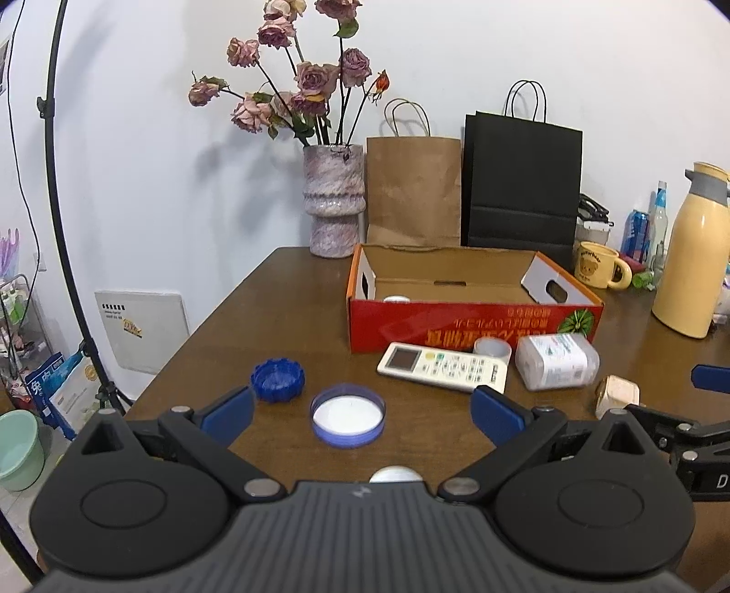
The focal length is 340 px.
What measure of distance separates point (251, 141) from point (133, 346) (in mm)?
838

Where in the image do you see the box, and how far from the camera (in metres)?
(456, 319), 0.370 metres

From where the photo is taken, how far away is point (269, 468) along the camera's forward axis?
24.5cm

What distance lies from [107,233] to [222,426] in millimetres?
1112

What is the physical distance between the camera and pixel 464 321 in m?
0.370

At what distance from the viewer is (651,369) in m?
0.339

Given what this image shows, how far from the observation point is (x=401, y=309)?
36.6 cm

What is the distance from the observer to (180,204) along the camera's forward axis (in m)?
0.806

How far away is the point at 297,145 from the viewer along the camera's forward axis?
726mm

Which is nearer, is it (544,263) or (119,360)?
(544,263)

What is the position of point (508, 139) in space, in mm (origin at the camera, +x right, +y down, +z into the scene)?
(293, -333, 584)

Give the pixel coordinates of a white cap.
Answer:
[396, 299]

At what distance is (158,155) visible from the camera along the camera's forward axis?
74.7 centimetres

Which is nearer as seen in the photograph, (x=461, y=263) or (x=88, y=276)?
(x=461, y=263)

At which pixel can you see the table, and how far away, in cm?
(283,310), 49.6 cm

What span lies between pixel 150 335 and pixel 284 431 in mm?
959

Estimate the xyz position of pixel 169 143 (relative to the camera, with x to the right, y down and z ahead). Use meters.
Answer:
(-0.518, -0.433, 0.731)

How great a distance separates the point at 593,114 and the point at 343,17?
650 millimetres

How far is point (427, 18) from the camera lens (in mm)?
563

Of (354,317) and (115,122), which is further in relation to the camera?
(115,122)
